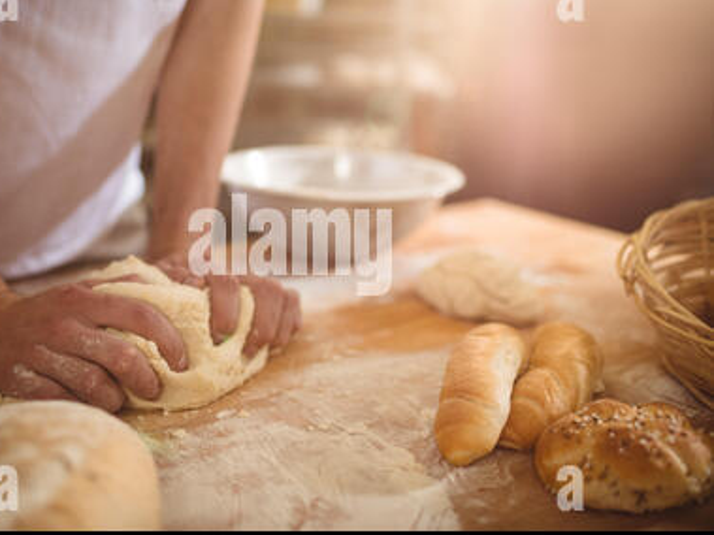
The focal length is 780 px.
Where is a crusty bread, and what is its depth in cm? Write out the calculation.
Position in the image: (477, 392)
Endpoints: (454, 464), (500, 324)
Size in pixels = √((500 − 454)² + (464 − 324)²) = 147 px
True size ≈ 11.6 cm
Distance = focal length × true size / size in pixels = 780 × 11.6 / 147 = 61.6 cm
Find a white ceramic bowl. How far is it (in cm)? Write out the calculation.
Position in the image: (340, 181)
Endpoints: (223, 176), (460, 187)
Size in pixels = √((460 − 223)² + (187 − 176)²) = 237 px
True size ≈ 31.5 cm
Distance = focal length × true size / size in pixels = 780 × 31.5 / 237 = 103.7 cm
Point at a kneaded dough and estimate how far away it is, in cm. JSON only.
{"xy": [193, 332], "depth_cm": 66.6}
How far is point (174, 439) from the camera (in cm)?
61.5
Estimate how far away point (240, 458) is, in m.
0.594
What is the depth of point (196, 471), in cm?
57.9
